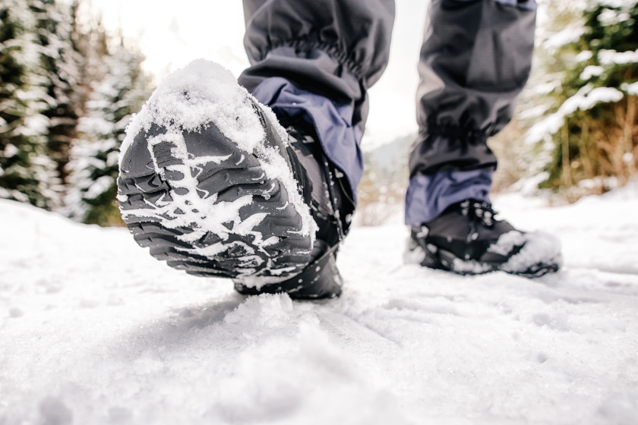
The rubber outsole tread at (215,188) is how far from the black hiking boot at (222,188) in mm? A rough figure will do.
approximately 4 mm
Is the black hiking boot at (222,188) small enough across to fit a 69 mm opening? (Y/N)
N
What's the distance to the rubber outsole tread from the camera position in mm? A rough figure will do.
approximately 249 mm
